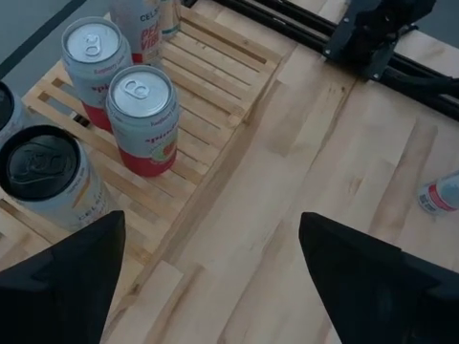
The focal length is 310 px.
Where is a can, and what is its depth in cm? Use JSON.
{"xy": [142, 106], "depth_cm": 25.8}
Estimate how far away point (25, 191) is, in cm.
19.6
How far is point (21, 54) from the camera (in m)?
1.648
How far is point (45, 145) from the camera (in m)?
0.206
